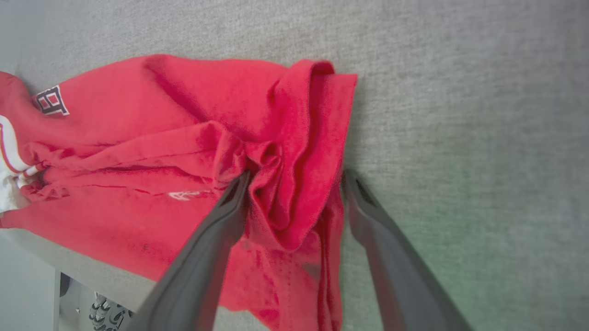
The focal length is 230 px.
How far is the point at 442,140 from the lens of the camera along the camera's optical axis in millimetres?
83

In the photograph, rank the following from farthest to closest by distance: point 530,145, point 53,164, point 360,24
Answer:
1. point 53,164
2. point 360,24
3. point 530,145

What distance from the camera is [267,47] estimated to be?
0.110 metres

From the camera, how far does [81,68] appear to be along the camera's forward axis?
0.182 meters

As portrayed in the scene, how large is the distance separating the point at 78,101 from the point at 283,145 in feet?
0.584

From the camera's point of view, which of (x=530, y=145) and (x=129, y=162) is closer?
(x=530, y=145)

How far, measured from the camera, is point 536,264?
0.073 meters

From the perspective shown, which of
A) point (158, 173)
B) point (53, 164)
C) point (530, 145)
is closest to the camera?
point (530, 145)

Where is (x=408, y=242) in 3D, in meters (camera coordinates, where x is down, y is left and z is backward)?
(0.025, -0.036, -0.069)

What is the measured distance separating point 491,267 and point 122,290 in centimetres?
24.0

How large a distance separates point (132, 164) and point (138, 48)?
8.1 centimetres

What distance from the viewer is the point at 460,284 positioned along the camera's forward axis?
0.270ft

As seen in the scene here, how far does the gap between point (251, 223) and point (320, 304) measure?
0.156 feet

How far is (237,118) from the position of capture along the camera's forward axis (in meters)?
0.105

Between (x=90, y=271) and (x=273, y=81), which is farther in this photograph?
(x=90, y=271)

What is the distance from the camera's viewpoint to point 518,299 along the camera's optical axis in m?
0.075

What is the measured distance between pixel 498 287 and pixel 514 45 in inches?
3.40

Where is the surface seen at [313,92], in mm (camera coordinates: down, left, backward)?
(-29, -8, -92)

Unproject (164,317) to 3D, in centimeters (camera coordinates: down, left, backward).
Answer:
(3.6, 3.0, -5.1)

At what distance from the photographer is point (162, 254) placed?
14.2cm

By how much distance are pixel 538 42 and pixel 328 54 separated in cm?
7.4

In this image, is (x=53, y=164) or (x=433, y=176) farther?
(x=53, y=164)

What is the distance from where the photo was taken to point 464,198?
0.081 meters
